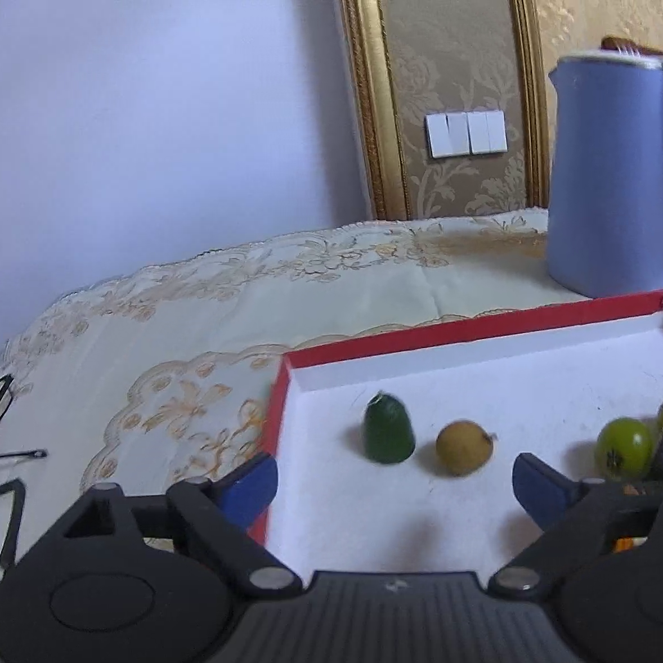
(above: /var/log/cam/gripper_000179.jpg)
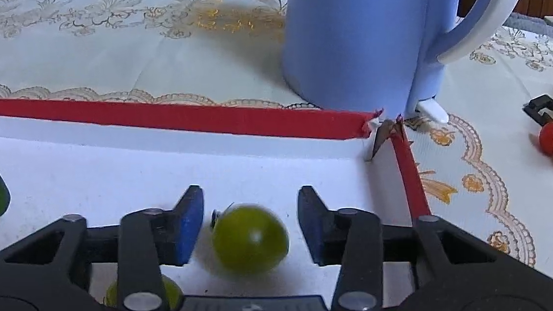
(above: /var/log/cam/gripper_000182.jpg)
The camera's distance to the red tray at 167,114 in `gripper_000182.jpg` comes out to 0.23 metres.
